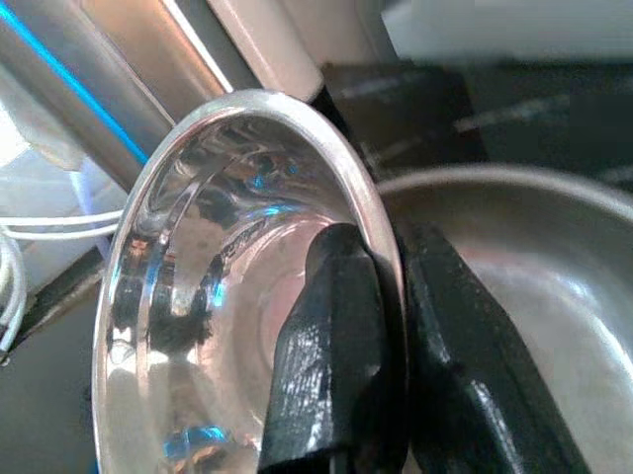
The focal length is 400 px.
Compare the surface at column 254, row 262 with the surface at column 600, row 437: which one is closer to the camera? the surface at column 600, row 437
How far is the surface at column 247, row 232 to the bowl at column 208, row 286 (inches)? 1.2 inches
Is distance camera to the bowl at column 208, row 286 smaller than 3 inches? no
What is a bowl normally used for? Holding or mixing food
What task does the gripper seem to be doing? It is gripping a shiny metal bowl by its rim, perhaps to lift or move it.
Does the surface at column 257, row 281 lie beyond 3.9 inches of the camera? yes
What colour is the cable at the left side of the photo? White
